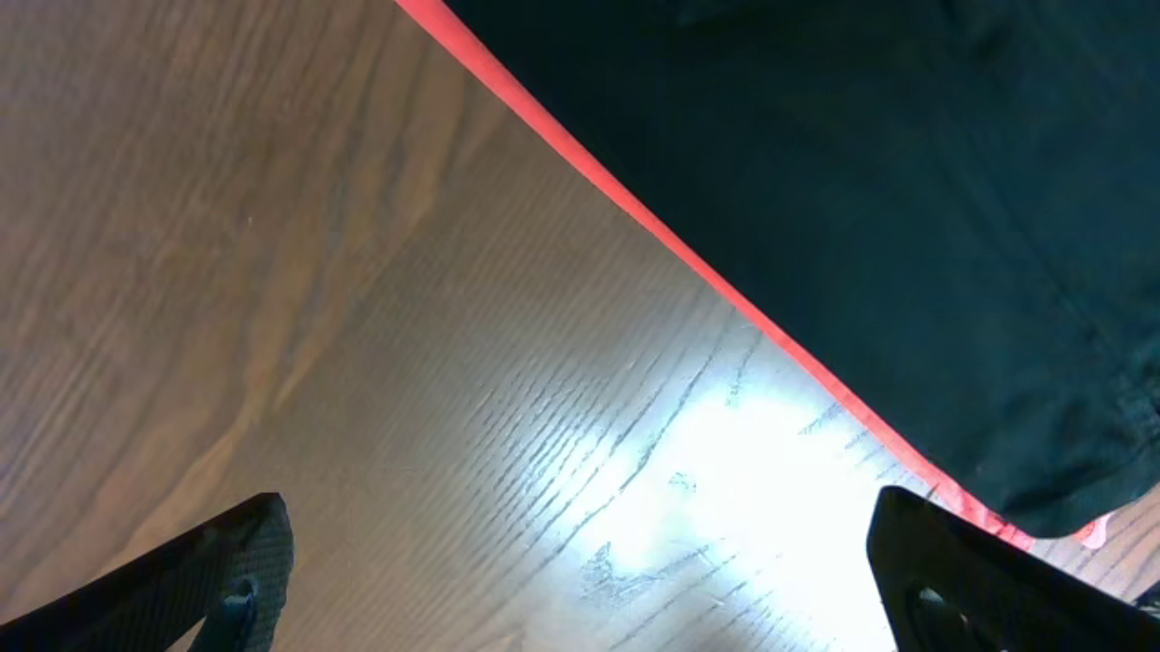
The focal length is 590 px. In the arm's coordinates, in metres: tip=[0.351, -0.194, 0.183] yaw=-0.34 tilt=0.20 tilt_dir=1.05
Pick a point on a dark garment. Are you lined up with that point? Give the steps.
Dark garment: at (892, 153)
Where the gripper would land: (562, 304)
Offset right in the image: about 0.148 m
Offset up in the image: about 0.070 m
Image right, in the arm's axes = (cos(yaw), sin(yaw)) = (cos(-0.34), sin(-0.34)) = (0.943, -0.333)
Image up, in the arm's axes = (-sin(yaw), cos(yaw)) = (0.333, 0.943)
Move = offset right * image right + offset up * image up = 0.148 * (0.943, -0.333) + 0.070 * (0.333, 0.943) = (0.163, 0.017) m
New position = tip + move = (0.351, -0.194) + (0.163, 0.017) = (0.514, -0.177) m
Distance to move = sqrt(0.163^2 + 0.017^2) = 0.164 m
Lined up (within 0.02 m)? 0.164 >= 0.02, so no
